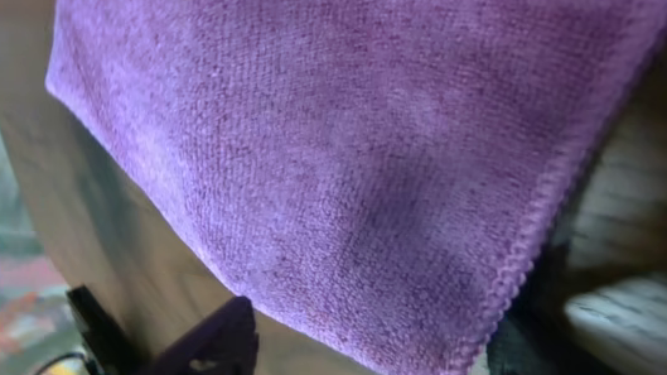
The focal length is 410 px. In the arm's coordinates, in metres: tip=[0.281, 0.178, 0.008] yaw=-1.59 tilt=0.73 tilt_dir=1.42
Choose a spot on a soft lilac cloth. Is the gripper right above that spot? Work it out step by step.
Soft lilac cloth: at (348, 101)
Spot straight below the gripper: (387, 305)
Offset right in the picture ≈ -0.017 m
Offset up in the picture ≈ 0.048 m
Picture right, in the arm's axes = (cos(yaw), sin(yaw)) = (cos(-1.59), sin(-1.59)) = (-0.019, -1.000)
Picture up, in the arm's axes = (-sin(yaw), cos(yaw)) = (1.000, -0.019)
Move = offset right × picture right + offset up × picture up = -0.017 × (-0.019, -1.000) + 0.048 × (1.000, -0.019) = (0.048, 0.016) m
Target = tip + move = (0.281, 0.178) + (0.048, 0.016) = (0.329, 0.194) m
Distance to move = √(0.048² + 0.016²) = 0.051 m
Lined up (within 0.02 m)? 0.051 ≥ 0.02, so no
